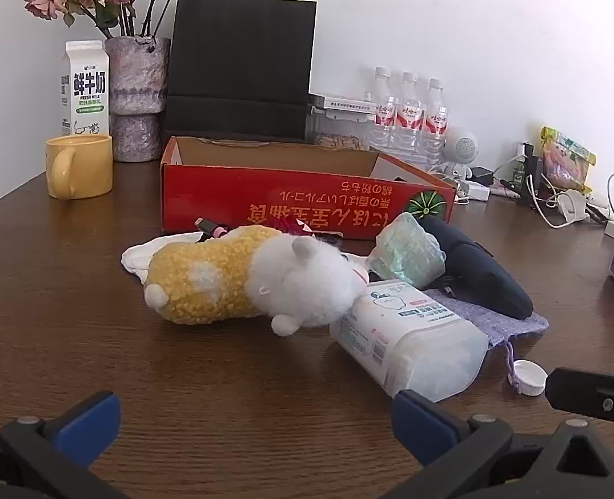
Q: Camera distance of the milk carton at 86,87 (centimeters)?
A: 62.3 centimeters.
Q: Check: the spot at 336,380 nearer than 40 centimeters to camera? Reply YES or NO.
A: YES.
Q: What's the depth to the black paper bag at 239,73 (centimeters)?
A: 71.7 centimeters.
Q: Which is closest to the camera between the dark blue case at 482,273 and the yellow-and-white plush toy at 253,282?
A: The yellow-and-white plush toy.
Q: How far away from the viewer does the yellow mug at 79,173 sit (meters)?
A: 0.494 meters.
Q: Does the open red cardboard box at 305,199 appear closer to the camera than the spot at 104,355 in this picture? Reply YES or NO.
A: NO.
